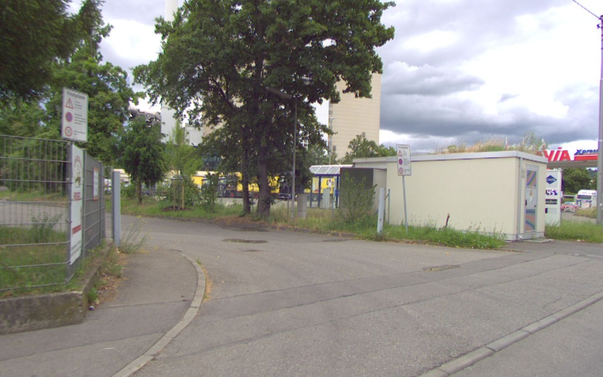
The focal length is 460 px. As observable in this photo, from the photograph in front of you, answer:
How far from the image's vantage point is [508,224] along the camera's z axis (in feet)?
51.2

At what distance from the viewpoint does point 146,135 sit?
86.0 ft

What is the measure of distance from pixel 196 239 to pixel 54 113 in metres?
28.0

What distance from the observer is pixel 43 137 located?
4.30m

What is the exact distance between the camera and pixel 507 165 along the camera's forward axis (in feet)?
51.6

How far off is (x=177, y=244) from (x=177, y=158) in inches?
565

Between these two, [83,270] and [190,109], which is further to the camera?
[190,109]

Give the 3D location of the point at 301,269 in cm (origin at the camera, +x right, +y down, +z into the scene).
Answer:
(-1, 143, 845)

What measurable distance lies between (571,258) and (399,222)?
546 centimetres

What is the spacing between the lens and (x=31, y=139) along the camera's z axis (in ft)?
13.7

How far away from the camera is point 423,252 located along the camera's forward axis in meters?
12.2

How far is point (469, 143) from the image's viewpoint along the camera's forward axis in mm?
17097

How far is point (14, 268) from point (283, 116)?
55.2 ft

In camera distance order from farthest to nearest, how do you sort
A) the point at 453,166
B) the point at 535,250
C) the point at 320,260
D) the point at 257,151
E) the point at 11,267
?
the point at 257,151 → the point at 453,166 → the point at 535,250 → the point at 320,260 → the point at 11,267

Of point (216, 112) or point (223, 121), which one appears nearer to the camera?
point (216, 112)

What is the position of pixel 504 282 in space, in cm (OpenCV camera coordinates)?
(358, 160, 849)

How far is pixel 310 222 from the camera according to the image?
17886 mm

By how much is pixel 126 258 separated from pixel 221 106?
52.6ft

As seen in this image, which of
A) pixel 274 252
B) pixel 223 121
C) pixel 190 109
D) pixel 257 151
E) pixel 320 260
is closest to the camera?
pixel 320 260

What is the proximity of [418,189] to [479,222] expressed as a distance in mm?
2549

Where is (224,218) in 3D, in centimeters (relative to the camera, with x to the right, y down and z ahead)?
(-357, 133, 2092)

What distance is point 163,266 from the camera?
738 centimetres
